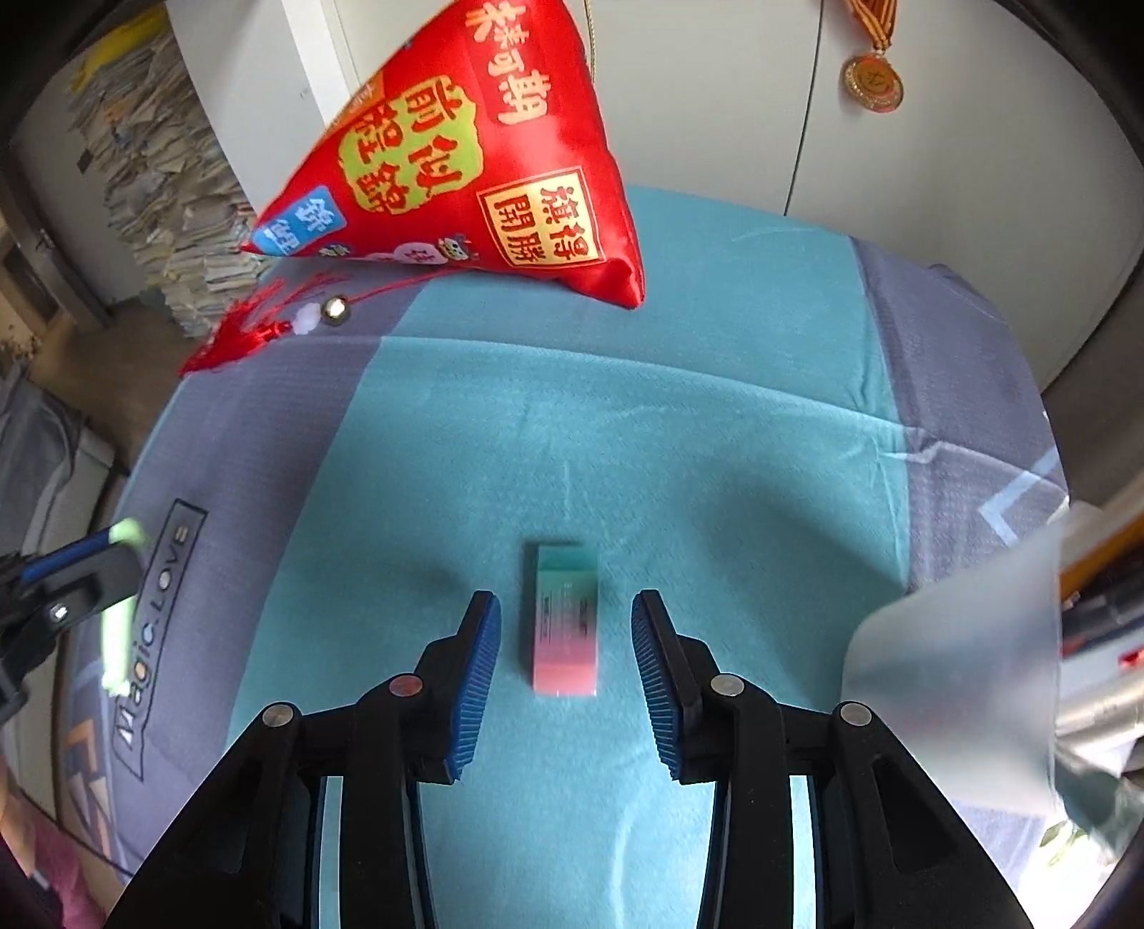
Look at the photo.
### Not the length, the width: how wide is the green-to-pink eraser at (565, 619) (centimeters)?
2.0cm wide.

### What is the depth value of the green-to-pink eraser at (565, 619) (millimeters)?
Looks like 131mm.

